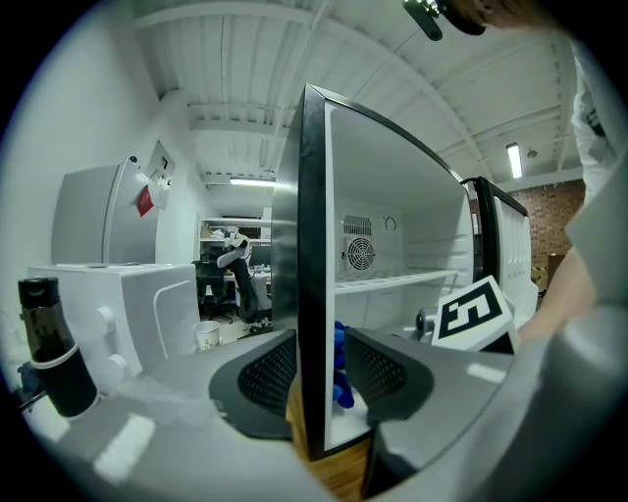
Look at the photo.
- Depth reading at point 407,330? I need it in centimeters.
- 15.6 centimeters
- please estimate depth for point 208,229
I need it in centimeters.
- 276.6 centimeters
- i need the depth for point 368,305
I need it in centimeters.
- 38.6 centimeters
